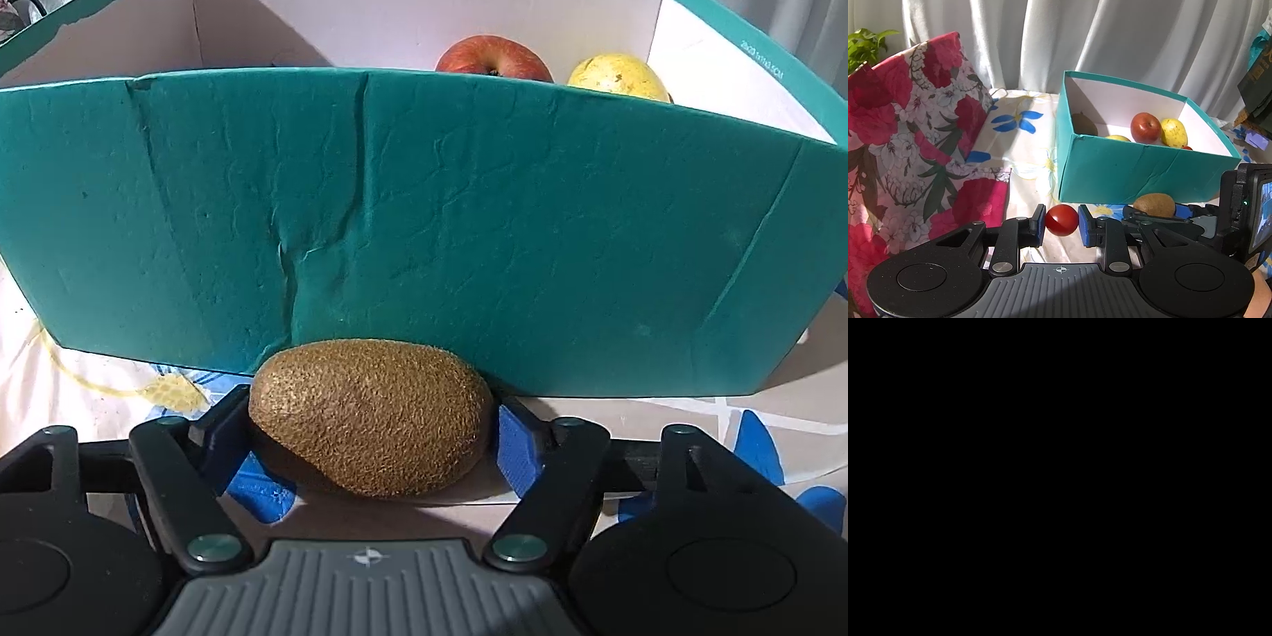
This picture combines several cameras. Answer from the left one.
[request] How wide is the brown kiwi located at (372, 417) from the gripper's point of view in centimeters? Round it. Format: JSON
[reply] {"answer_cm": 4}
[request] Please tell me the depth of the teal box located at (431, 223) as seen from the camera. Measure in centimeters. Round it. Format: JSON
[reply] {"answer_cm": 12}
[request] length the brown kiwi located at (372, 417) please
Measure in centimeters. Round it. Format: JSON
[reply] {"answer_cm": 6}
